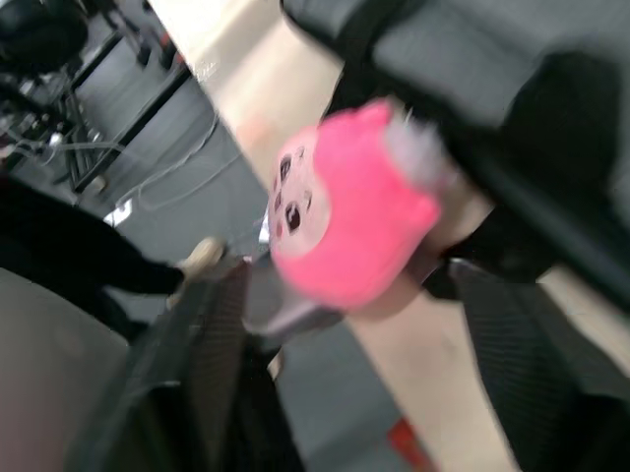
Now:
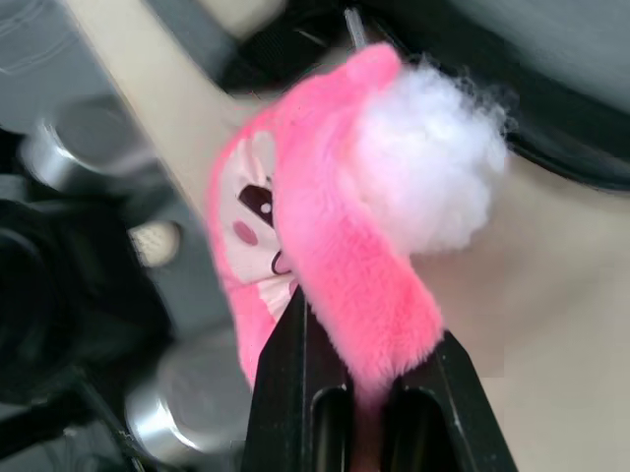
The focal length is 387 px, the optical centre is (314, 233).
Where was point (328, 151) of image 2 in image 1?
moved
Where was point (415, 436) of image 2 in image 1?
on the gripper
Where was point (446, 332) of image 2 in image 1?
on the gripper
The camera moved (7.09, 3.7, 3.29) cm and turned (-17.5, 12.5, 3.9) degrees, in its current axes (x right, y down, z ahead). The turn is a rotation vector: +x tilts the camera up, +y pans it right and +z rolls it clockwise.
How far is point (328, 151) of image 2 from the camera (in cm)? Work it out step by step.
In image 1: it moved, so can't triangulate
Depth: about 6.6 cm
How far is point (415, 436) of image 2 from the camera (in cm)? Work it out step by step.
In image 1: it moves with the camera, so can't triangulate
Depth: about 5.9 cm
